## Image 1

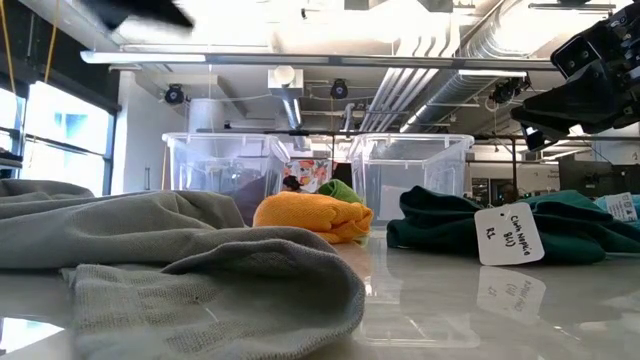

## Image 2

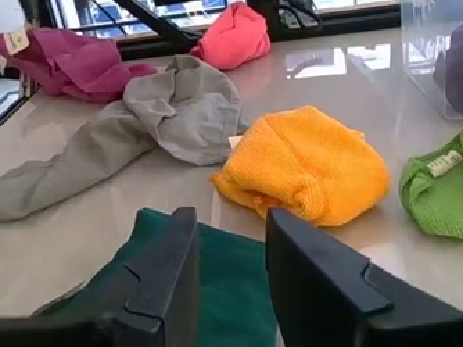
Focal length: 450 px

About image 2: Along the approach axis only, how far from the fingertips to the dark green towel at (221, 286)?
4.8 inches
